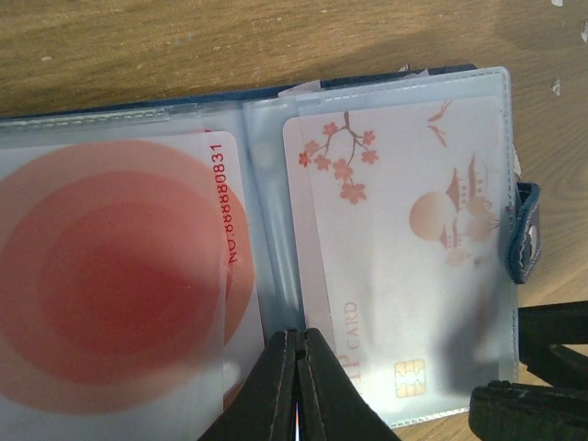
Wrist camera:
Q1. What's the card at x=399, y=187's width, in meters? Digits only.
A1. 0.054

